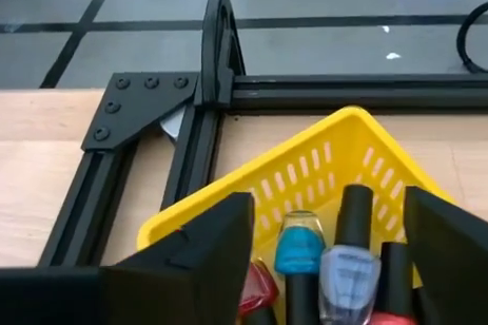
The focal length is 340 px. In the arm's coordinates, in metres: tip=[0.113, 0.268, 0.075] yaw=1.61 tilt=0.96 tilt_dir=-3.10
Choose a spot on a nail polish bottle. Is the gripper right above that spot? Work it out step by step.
Nail polish bottle: pixel (350, 266)
Where the gripper would land: (318, 254)
Gap right in the picture ≈ 0.013 m
Gap up in the picture ≈ -0.009 m
Picture right, in the arm's axes = (cos(yaw), sin(yaw)) = (cos(1.61), sin(1.61)) = (-0.039, 0.999)
Picture up, in the arm's axes = (-sin(yaw), cos(yaw)) = (-0.999, -0.039)
Move = gap right · picture right + gap up · picture up = 0.013 · (-0.039, 0.999) + (-0.009) · (-0.999, -0.039) = (0.008, 0.013) m
New position = tip + move = (0.113, 0.268) + (0.008, 0.013) = (0.121, 0.281) m
Distance to move = √(0.008² + 0.013²) = 0.015 m
Lined up (within 0.02 m)? 0.015 < 0.02, so yes
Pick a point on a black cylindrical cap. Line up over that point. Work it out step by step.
Black cylindrical cap: pixel (354, 215)
Where the gripper would land: (318, 254)
Gap right in the picture ≈ 0.017 m
Gap up in the picture ≈ 0.014 m
Picture right, in the arm's axes = (cos(yaw), sin(yaw)) = (cos(1.61), sin(1.61)) = (-0.039, 0.999)
Picture up, in the arm's axes = (-sin(yaw), cos(yaw)) = (-0.999, -0.039)
Move = gap right · picture right + gap up · picture up = 0.017 · (-0.039, 0.999) + 0.014 · (-0.999, -0.039) = (-0.015, 0.016) m
New position = tip + move = (0.113, 0.268) + (-0.015, 0.016) = (0.098, 0.284) m
Distance to move = √((-0.015)² + 0.016²) = 0.022 m
Lined up to begin with (within 0.02 m)? 0.022 ≥ 0.02, so no
